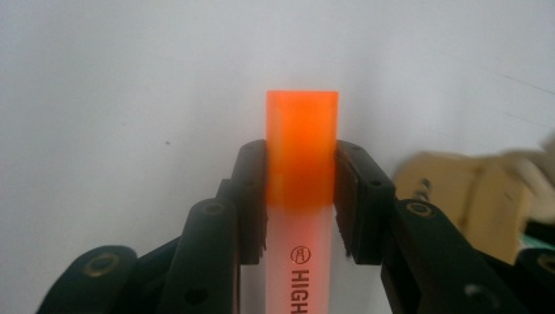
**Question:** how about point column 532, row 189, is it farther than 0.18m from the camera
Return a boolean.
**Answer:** False

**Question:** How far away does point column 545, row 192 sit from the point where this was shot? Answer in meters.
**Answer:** 0.096m.

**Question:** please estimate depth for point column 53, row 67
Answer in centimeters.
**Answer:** 13.4cm.

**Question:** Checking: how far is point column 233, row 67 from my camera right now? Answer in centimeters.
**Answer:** 15.9cm.

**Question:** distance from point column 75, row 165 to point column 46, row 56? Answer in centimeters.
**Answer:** 5.4cm.

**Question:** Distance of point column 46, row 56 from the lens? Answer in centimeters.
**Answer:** 13.4cm.

